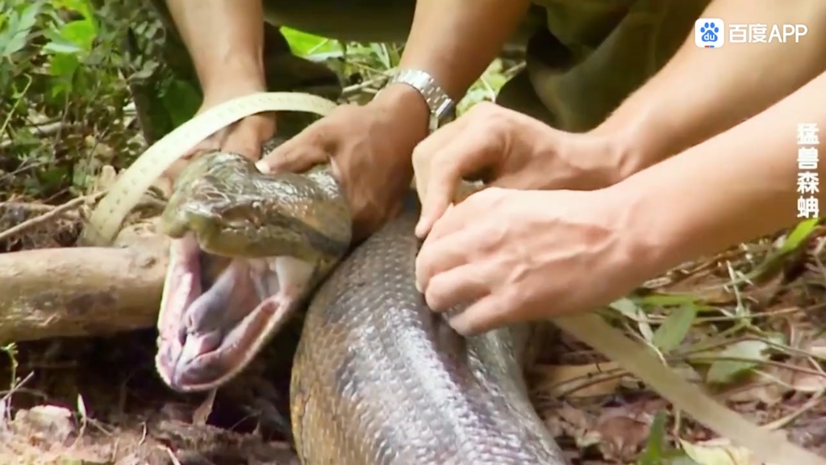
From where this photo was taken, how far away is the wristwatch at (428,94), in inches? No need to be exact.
Approx. 53 inches.
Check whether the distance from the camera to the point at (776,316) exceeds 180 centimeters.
No.
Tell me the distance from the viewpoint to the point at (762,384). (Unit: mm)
Approx. 1279 millimeters.
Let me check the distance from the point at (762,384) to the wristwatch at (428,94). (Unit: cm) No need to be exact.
Approx. 38 centimeters.
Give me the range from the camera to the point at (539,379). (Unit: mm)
Approx. 1312 millimeters.
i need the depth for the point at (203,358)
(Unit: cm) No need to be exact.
Approx. 114 centimeters.
